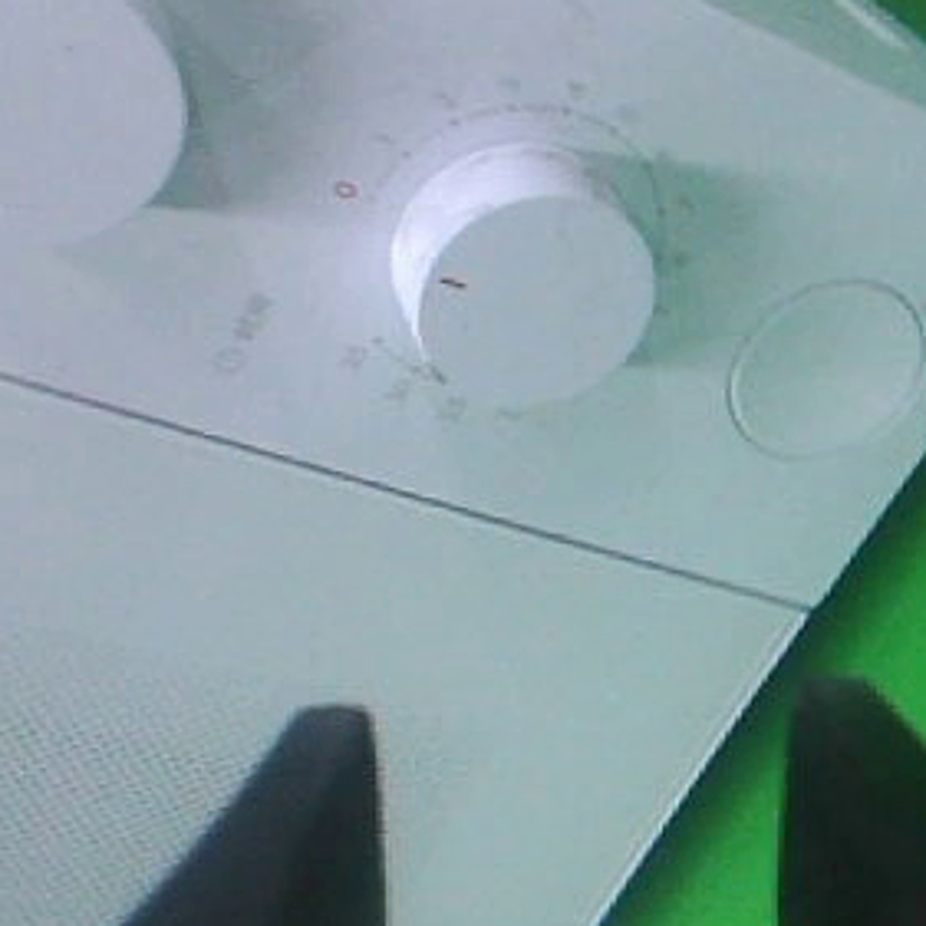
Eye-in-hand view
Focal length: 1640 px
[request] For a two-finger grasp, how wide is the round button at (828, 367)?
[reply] 3.4 centimetres.
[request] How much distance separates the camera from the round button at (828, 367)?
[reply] 26.8 centimetres.
